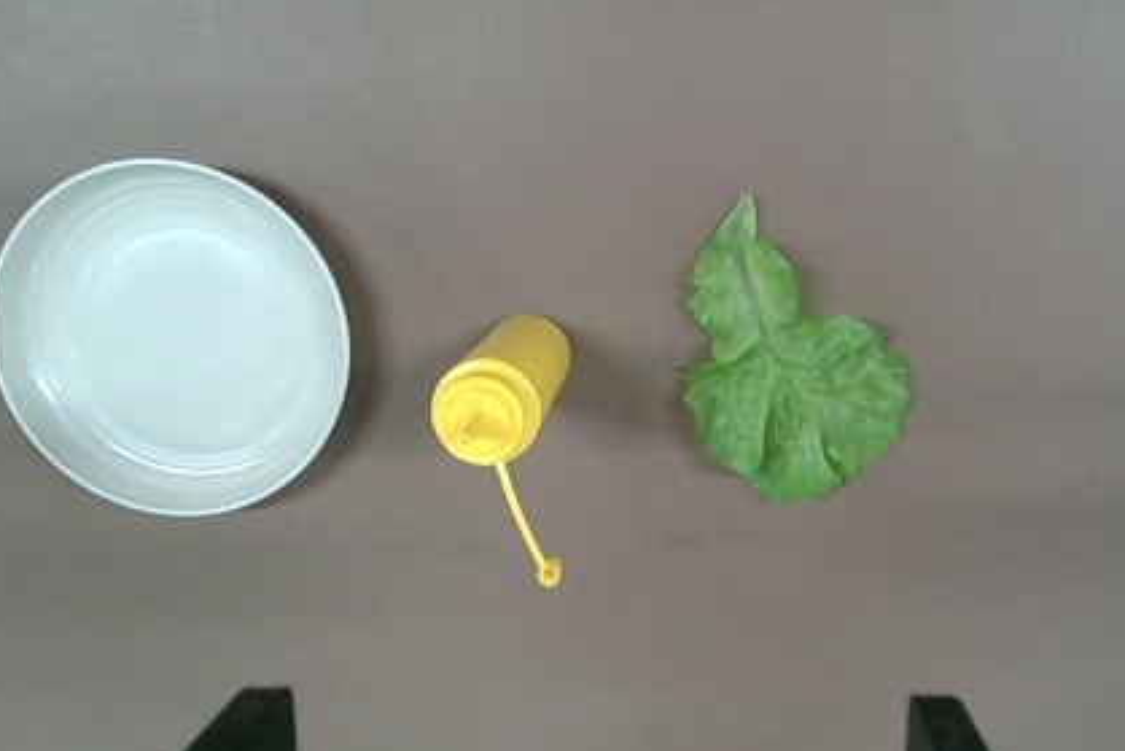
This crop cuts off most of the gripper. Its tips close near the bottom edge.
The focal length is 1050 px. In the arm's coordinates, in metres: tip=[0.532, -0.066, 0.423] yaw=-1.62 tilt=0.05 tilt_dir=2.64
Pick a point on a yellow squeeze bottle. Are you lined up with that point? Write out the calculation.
Yellow squeeze bottle: at (496, 397)
Going straight down, the gripper lands at: (668, 327)
Offset right in the picture: about -0.069 m
Offset up in the picture: about -0.006 m
Picture right, in the arm's axes = (cos(yaw), sin(yaw)) = (cos(-1.62), sin(-1.62)) = (-0.049, -0.999)
Picture up, in the arm's axes = (-sin(yaw), cos(yaw)) = (0.999, -0.049)
Move = offset right * picture right + offset up * picture up = -0.069 * (-0.049, -0.999) + (-0.006) * (0.999, -0.049) = (-0.003, 0.069) m
Goal = tip + move = (0.532, -0.066) + (-0.003, 0.069) = (0.529, 0.003) m
Distance to move = sqrt((-0.003)^2 + 0.069^2) = 0.069 m
Lined up (within 0.02 m)? 0.069 >= 0.02, so no
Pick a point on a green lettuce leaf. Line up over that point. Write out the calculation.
Green lettuce leaf: at (800, 397)
Going straight down, the gripper lands at: (668, 327)
Offset right in the picture: about 0.073 m
Offset up in the picture: about -0.036 m
Picture right, in the arm's axes = (cos(yaw), sin(yaw)) = (cos(-1.62), sin(-1.62)) = (-0.049, -0.999)
Picture up, in the arm's axes = (-sin(yaw), cos(yaw)) = (0.999, -0.049)
Move = offset right * picture right + offset up * picture up = 0.073 * (-0.049, -0.999) + (-0.036) * (0.999, -0.049) = (-0.040, -0.071) m
Goal = tip + move = (0.532, -0.066) + (-0.040, -0.071) = (0.492, -0.137) m
Distance to move = sqrt((-0.040)^2 + (-0.071)^2) = 0.081 m
Already lined up (within 0.02 m)? 0.081 >= 0.02, so no
